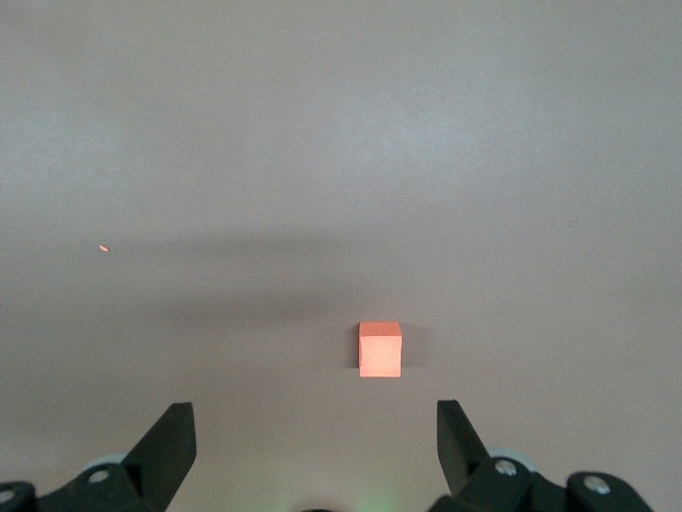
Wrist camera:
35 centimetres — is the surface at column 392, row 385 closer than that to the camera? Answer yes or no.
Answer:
No
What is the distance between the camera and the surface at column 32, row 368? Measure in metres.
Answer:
I'd estimate 0.68 metres.
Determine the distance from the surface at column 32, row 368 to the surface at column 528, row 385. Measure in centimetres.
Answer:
~81 centimetres
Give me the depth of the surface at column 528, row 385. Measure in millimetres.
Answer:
Estimated at 658 millimetres.
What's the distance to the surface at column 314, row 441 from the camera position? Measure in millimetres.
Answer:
Looks like 688 millimetres.
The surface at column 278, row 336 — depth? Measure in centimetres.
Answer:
65 centimetres, roughly.
